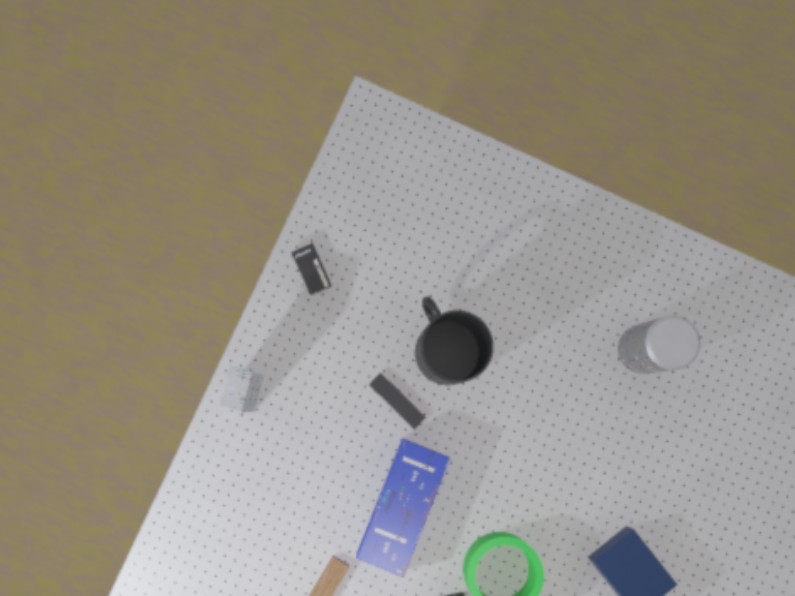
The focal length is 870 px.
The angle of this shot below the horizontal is 82 degrees.
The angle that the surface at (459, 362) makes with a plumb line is 90 degrees.
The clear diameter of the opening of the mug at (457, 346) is 3 in.
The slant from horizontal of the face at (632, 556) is 0 degrees.
